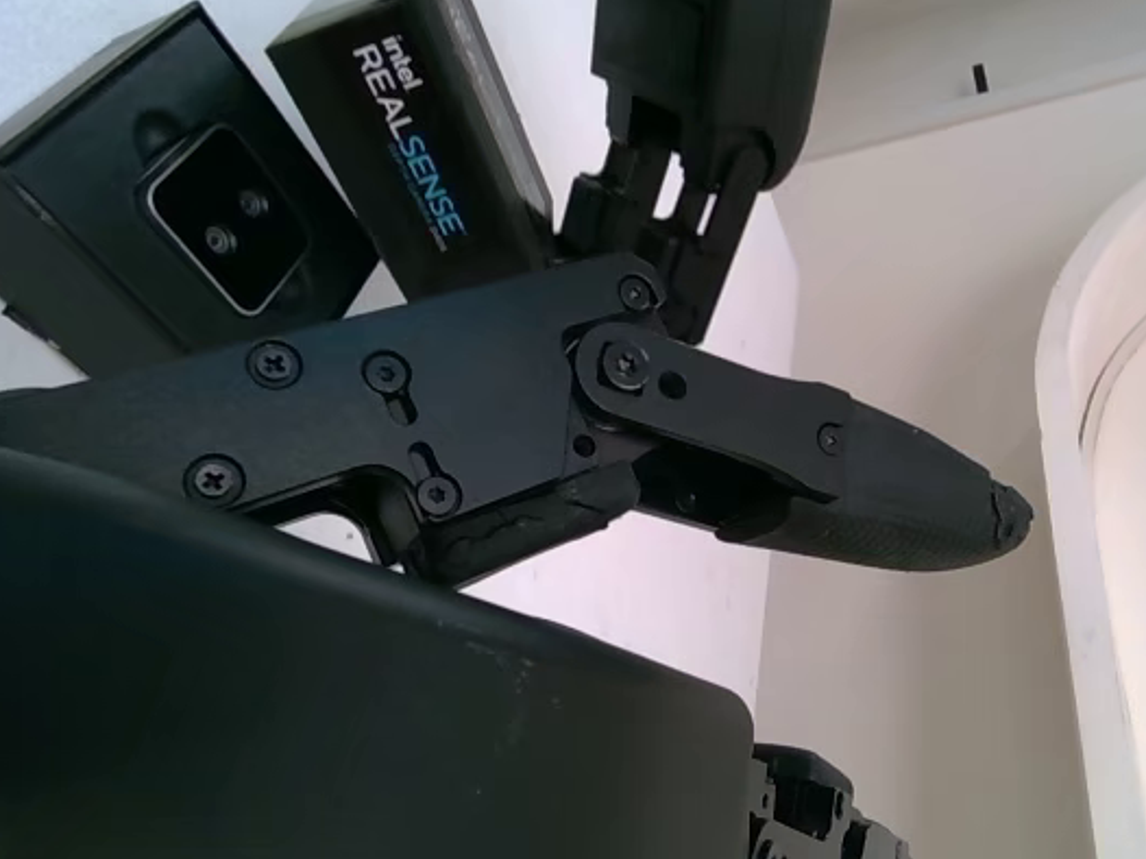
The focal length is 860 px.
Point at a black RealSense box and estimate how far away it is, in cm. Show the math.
Location: (157, 223)
Endpoints: (26, 326), (291, 131)
Size in pixels = √((291 - 26)² + (326 - 131)²) = 329 px
Actual size ≈ 9.0 cm
Depth = focal length · actual size / size in pixels = 860 · 9.0 / 329 = 23.5 cm
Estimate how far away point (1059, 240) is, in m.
1.133
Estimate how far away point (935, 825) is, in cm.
84.0
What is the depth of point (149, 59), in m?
0.219
